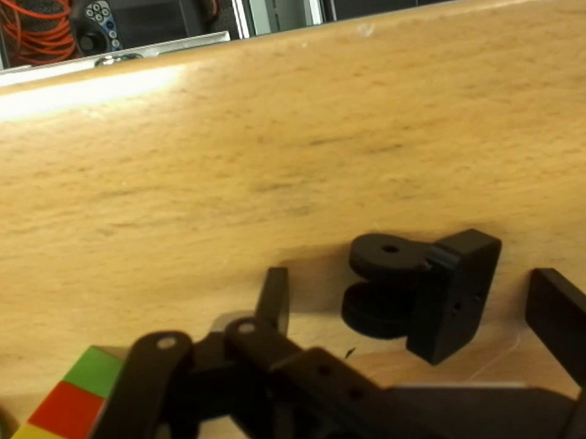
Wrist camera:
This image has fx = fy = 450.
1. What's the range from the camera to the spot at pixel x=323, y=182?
Looks like 14.5 cm.
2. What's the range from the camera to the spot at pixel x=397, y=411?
Looks like 7.6 cm.
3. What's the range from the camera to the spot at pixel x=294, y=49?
Looks like 13.2 cm.
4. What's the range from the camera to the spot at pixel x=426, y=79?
Looks like 13.1 cm.
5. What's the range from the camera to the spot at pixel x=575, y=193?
Looks like 13.8 cm.
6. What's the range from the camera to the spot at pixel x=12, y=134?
Looks like 15.0 cm.
